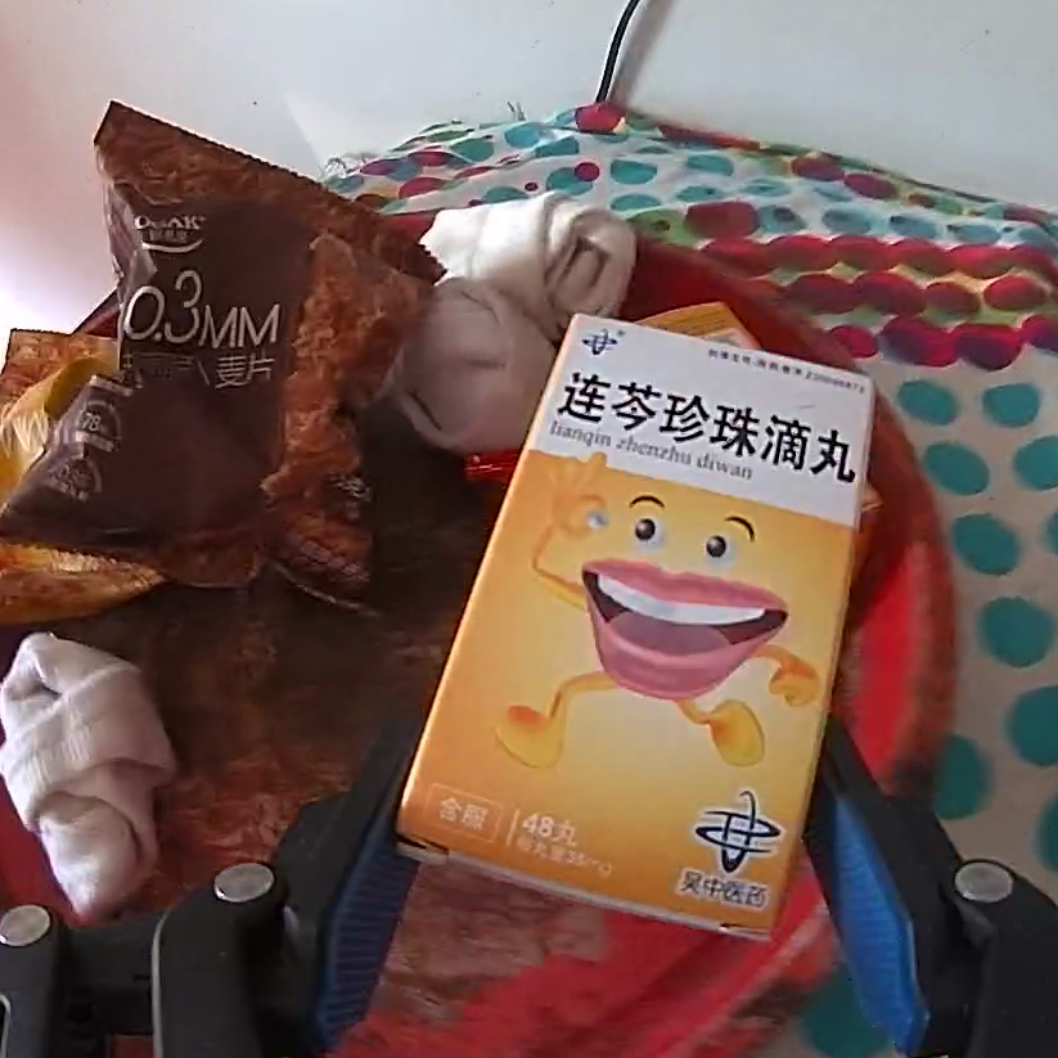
**How wide should I open the fingers to get around the yellow box located at [629, 710]? Use centimetres. Reply in plain English.**
Around 5.0 centimeters, I'd say.

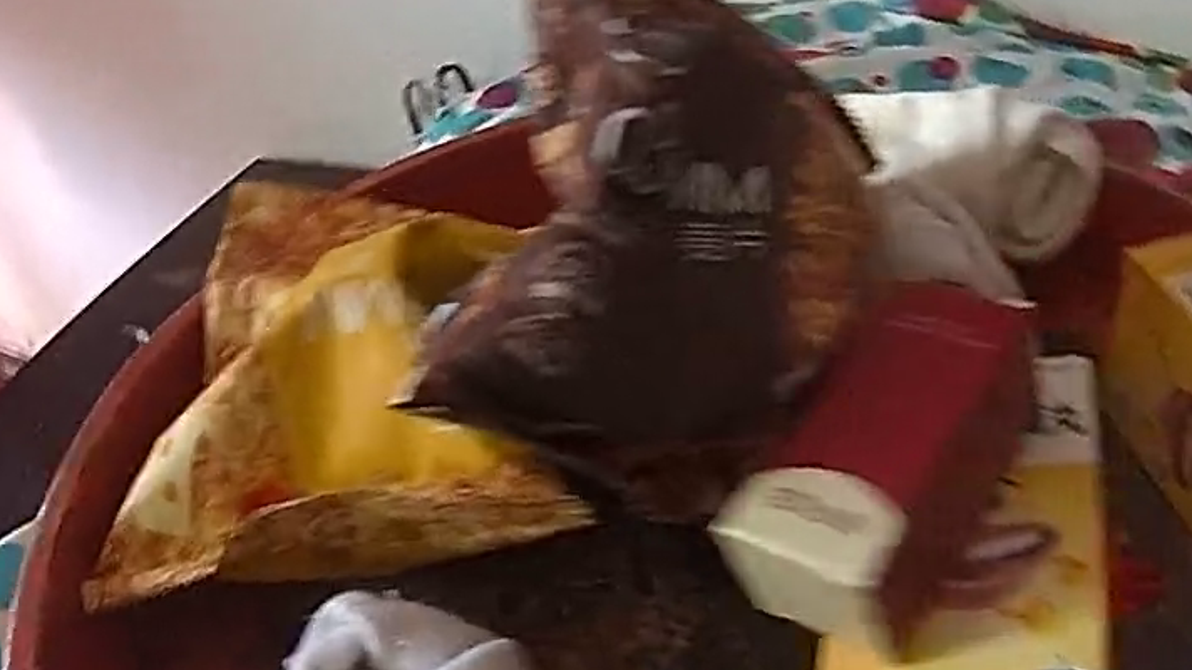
**How wide should I open the fingers to get around the small maroon-topped box located at [842, 536]? Use centimetres. Reply in plain English.**
Around 3.6 centimeters, I'd say.

